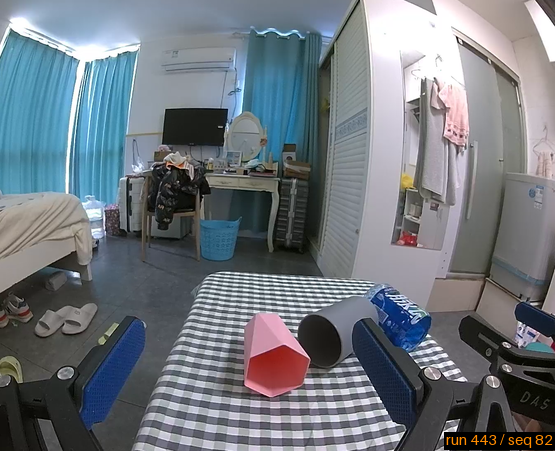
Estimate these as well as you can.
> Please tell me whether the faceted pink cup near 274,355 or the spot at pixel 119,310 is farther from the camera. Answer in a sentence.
Of the two, the faceted pink cup near 274,355 and the spot at pixel 119,310, the farther is the spot at pixel 119,310.
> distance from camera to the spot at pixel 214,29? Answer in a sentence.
The range from the camera to the spot at pixel 214,29 is 2.34 m.
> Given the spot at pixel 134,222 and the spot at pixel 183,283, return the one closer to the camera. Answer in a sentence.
Looking at the spot at pixel 134,222 and the spot at pixel 183,283, what sits nearer the lens is the spot at pixel 183,283.
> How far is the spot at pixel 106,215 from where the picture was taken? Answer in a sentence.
The camera sees the spot at pixel 106,215 at a depth of 2.40 m.
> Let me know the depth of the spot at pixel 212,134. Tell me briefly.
The spot at pixel 212,134 sits 2.63 m from the camera.
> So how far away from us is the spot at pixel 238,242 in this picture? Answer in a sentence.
The spot at pixel 238,242 has a depth from the camera of 2.62 m.
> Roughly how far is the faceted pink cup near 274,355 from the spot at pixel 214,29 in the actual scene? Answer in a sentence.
The straight-line distance between the faceted pink cup near 274,355 and the spot at pixel 214,29 is 3.36 m.
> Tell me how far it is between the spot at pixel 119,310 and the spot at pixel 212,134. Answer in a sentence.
As the crow flies, the spot at pixel 119,310 to the spot at pixel 212,134 is 2.11 m.
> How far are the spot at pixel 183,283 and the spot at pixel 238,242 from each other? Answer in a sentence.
The estimated distance from the spot at pixel 238,242 to the spot at pixel 183,283 is 1.09 m.
